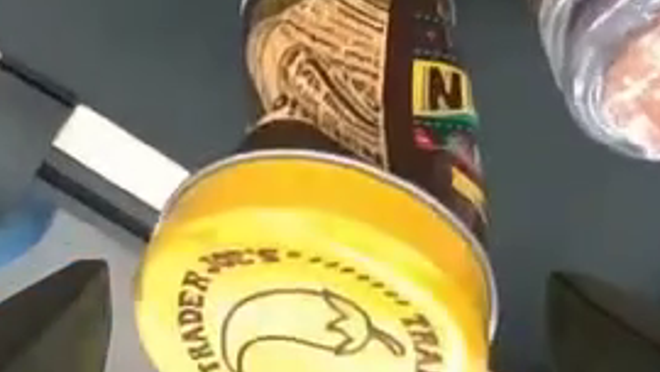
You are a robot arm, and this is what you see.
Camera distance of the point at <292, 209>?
Approximately 3.9 in
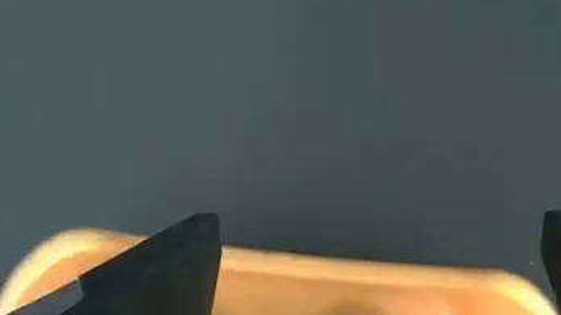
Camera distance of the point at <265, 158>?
Approximately 11.2 in
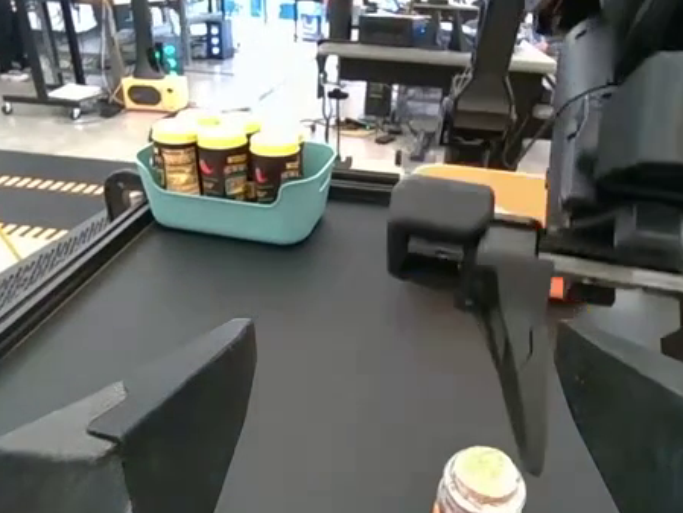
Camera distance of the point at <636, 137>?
Approximately 5.8 in
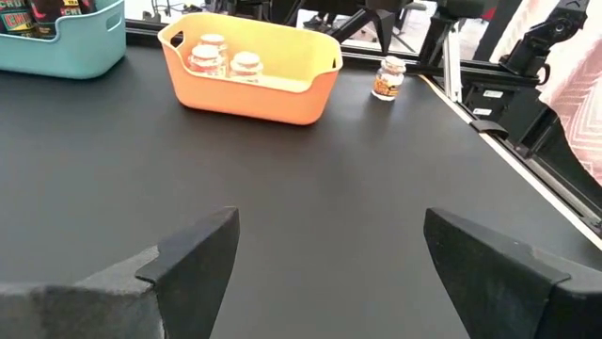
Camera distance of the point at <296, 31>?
Approximately 16.9 in
